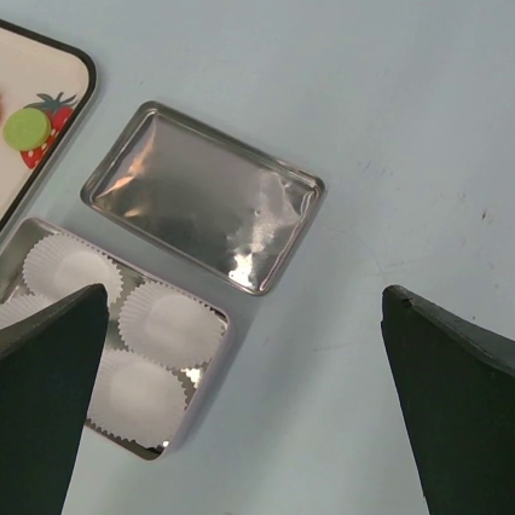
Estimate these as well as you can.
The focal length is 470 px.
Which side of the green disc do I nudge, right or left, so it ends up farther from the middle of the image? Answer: right
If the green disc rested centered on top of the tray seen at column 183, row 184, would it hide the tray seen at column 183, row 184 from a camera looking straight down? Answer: no
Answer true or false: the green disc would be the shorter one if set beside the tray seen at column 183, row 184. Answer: true
